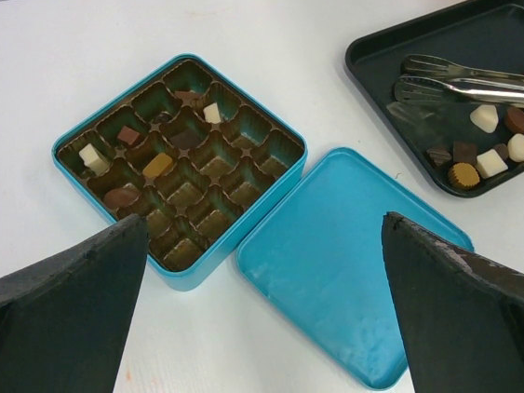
Relative to the gripper, the teal box located at x=203, y=202 is on the left.
The left/right displacement of the brown chocolate located at x=518, y=122 relative to the tool tip is 30.1 centimetres right.
Projected onto the approach axis, the distance from the fingertips to the teal box located at x=203, y=202 comes to 15.2 centimetres.
Along the tool axis, the brown chocolate located at x=518, y=122 sits beyond the tool tip by 26.4 centimetres.
